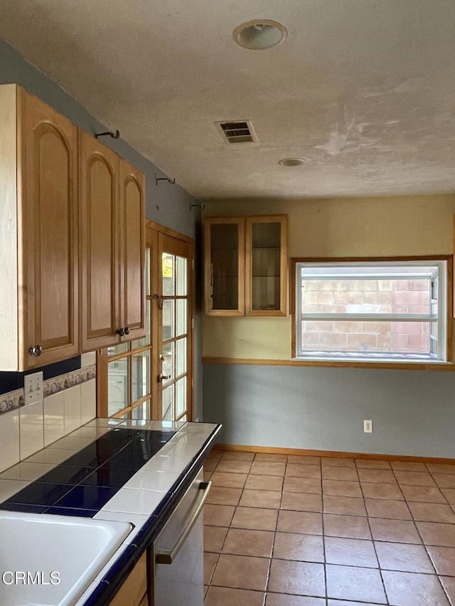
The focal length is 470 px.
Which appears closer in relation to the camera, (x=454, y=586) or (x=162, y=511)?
(x=162, y=511)

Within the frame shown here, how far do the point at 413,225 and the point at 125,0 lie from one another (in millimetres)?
3318

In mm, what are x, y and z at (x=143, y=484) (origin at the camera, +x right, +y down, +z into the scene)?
(-271, 592, 1531)

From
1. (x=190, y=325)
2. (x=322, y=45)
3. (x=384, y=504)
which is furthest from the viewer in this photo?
(x=190, y=325)

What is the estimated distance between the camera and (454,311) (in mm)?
3828

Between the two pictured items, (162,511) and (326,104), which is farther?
(326,104)

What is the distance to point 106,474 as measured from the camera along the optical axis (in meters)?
1.63

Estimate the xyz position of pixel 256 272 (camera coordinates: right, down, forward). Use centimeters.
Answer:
(25, -26, 408)

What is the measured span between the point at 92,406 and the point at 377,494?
7.57 feet

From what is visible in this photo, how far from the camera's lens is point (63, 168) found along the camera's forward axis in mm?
1471

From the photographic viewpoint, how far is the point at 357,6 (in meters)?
1.39

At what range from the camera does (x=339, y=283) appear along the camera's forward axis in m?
4.36

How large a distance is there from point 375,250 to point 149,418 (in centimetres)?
242

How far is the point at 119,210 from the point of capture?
6.22ft

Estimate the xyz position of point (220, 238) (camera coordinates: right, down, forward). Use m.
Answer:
(-0.06, -0.56, 4.11)

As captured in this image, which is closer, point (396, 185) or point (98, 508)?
point (98, 508)

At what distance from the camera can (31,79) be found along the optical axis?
1759 mm

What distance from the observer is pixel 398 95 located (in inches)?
79.1

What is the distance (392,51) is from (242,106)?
70 cm

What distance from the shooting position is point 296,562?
259 cm

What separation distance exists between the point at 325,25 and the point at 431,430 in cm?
357

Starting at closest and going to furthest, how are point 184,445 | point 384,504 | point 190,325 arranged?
point 184,445 → point 384,504 → point 190,325

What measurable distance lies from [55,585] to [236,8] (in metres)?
1.67
